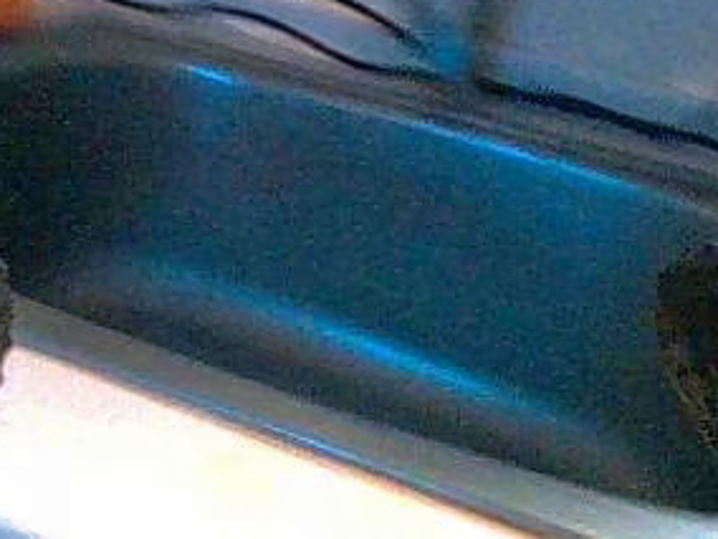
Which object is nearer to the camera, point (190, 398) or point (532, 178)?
point (190, 398)

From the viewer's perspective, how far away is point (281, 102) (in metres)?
0.631

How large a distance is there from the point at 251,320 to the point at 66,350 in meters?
0.385

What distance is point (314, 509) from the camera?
0.250 meters

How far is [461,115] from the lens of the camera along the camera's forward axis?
63.9cm

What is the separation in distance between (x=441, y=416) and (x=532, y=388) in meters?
0.058

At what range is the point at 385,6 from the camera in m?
0.678

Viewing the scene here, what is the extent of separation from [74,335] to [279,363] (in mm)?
364

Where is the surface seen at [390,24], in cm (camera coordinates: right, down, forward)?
(2.0, -16.4, 67.4)

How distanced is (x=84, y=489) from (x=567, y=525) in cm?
12.0

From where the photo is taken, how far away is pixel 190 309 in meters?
0.672

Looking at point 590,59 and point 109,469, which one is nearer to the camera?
point 109,469

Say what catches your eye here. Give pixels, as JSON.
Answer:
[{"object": "sink", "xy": [352, 256]}]

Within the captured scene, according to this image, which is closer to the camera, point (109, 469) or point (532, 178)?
point (109, 469)

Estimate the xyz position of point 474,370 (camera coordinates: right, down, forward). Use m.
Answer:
(0.070, 0.062, 0.649)

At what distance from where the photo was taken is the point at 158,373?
11.33 inches

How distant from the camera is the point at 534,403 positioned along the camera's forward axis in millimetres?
638

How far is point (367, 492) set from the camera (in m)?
0.260
